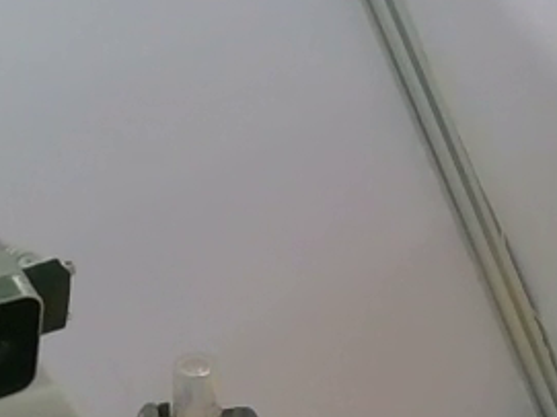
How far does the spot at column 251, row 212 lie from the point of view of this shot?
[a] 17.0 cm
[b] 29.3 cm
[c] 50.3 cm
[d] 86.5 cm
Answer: [d]
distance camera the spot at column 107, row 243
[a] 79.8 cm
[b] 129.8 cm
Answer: [a]
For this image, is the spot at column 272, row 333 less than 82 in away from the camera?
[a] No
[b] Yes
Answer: [b]
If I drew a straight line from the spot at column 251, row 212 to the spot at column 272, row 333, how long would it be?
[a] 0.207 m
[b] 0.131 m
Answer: [b]
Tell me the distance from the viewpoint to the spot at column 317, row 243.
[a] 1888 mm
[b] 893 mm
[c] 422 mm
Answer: [b]
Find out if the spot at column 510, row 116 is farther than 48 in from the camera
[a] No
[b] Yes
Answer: [a]
